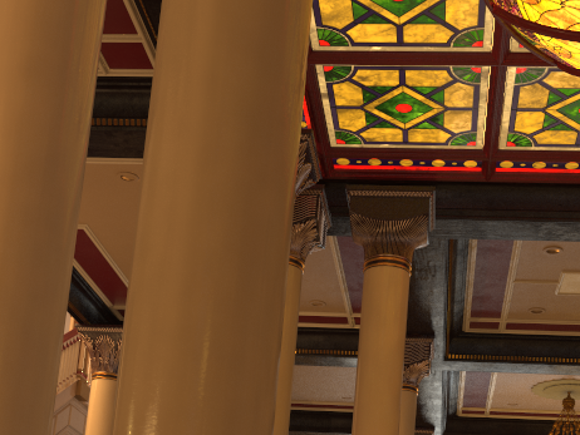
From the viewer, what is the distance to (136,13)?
23.9 ft

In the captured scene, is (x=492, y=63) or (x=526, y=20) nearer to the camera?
(x=526, y=20)

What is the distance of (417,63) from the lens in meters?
7.37

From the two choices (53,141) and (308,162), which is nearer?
(53,141)

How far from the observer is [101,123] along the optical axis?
26.4 ft

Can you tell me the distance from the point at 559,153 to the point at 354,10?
219 centimetres

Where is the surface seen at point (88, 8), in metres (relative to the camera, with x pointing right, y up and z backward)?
(-0.65, 0.64, -3.78)

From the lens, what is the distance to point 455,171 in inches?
344

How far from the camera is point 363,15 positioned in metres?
7.06

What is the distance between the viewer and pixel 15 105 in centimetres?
355

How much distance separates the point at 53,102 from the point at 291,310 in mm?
4929

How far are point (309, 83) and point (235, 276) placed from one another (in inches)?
215

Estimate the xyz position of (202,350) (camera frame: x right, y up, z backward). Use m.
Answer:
(-0.18, -0.27, -2.26)

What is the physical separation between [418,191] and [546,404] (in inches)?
288

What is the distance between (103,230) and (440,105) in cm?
384

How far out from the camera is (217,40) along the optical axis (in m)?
2.55

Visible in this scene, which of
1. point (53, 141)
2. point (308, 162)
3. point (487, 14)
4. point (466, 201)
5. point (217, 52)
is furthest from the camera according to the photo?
point (466, 201)

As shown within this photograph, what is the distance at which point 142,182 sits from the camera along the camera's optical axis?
8.33 feet

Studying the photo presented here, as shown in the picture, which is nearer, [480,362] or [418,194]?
[418,194]

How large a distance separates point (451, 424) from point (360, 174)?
25.3 ft

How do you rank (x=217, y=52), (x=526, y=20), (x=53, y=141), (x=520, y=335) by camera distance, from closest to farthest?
1. (x=217, y=52)
2. (x=53, y=141)
3. (x=526, y=20)
4. (x=520, y=335)

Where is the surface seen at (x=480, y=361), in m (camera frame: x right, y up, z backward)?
(2.14, -1.58, -12.18)

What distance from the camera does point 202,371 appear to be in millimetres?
2242
